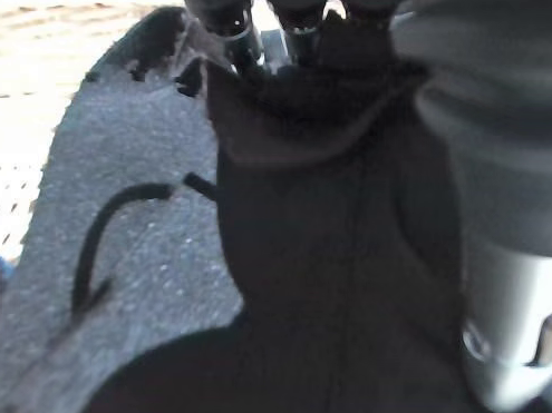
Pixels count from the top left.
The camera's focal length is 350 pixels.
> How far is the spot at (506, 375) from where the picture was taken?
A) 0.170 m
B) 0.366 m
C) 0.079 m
C)
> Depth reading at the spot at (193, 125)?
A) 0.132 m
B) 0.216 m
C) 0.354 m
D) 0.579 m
A)
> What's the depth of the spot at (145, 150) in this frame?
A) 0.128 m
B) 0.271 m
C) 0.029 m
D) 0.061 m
A)
